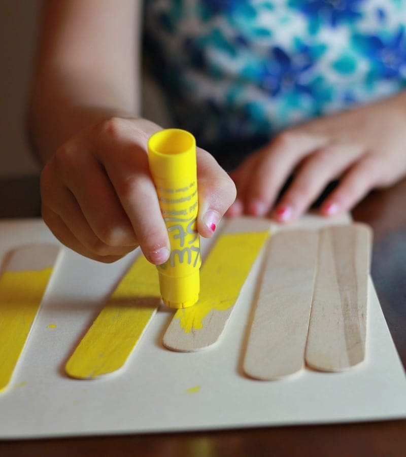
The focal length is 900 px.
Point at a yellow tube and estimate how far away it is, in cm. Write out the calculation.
Position in the image: (177, 212)
Edge pixels: (171, 129), (183, 307)
Size in the image = √((183 - 171)² + (307 - 129)²) = 178 px
True size ≈ 5.9 cm
Distance from the camera = focal length × true size / size in the image = 900 × 5.9 / 178 = 29.8 cm
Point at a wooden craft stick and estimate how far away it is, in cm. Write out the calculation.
Position in the image: (283, 307)
Edge pixels: (267, 380), (298, 230)
Size in the image = √((298 - 267)² + (380 - 230)²) = 153 px
True size ≈ 5.5 cm
Distance from the camera = focal length × true size / size in the image = 900 × 5.5 / 153 = 32.4 cm
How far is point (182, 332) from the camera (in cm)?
31.1
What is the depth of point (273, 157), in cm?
41.6
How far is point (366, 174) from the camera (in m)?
0.41
